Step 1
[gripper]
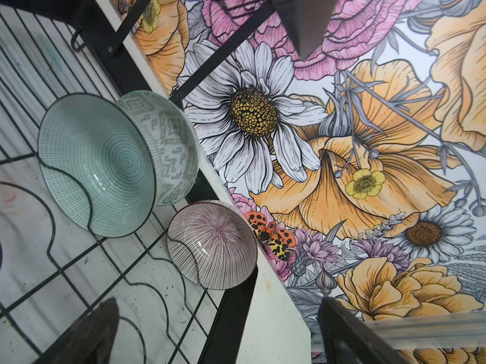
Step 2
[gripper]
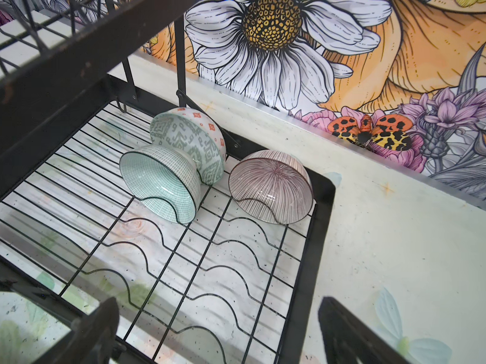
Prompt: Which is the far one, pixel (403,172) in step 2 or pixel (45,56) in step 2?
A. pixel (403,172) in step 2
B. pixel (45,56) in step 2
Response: A. pixel (403,172) in step 2

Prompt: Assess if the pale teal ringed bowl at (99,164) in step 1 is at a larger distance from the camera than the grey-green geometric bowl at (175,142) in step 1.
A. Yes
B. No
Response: B. No

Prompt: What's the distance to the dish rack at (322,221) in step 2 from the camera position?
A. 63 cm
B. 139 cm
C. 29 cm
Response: C. 29 cm

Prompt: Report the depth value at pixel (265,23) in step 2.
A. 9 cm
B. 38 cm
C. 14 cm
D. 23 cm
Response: B. 38 cm

